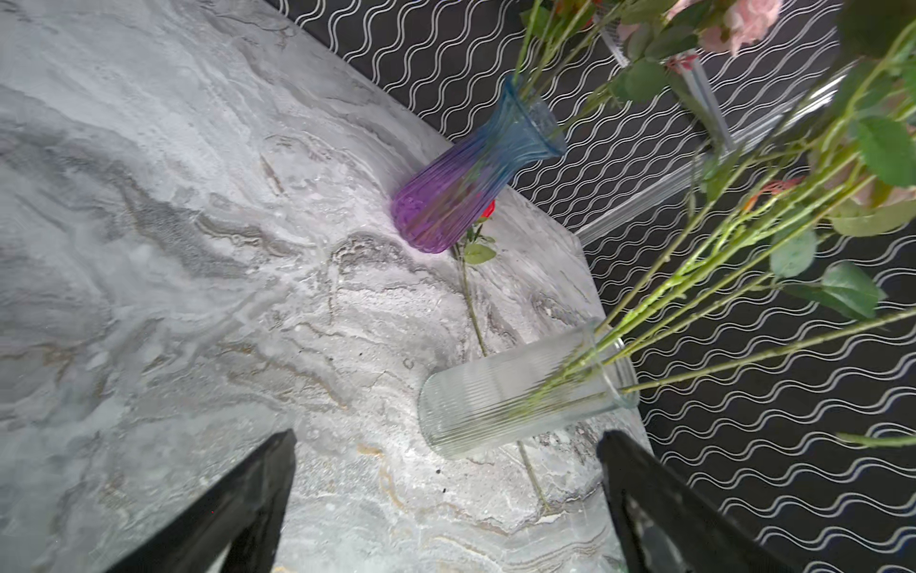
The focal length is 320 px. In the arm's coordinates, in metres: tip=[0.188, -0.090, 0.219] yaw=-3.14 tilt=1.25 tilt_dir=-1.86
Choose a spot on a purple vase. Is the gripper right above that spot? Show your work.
Purple vase: at (446, 196)
Where the gripper would land: (241, 506)
Offset right in the picture ≈ 0.097 m
Offset up in the picture ≈ 0.292 m
Picture right, in the arm's axes = (cos(yaw), sin(yaw)) = (cos(-3.14), sin(-3.14)) = (-1.000, -0.002)
Picture up, in the arm's axes = (-sin(yaw), cos(yaw)) = (0.002, -1.000)
Move = offset right × picture right + offset up × picture up = 0.097 × (-1.000, -0.002) + 0.292 × (0.002, -1.000) = (-0.096, -0.292) m
Goal = tip + move = (0.188, -0.090) + (-0.096, -0.292) = (0.092, -0.382) m
Length of the move = √((-0.096)² + (-0.292)²) = 0.307 m
Lined up (within 0.02 m)? 0.307 ≥ 0.02, so no
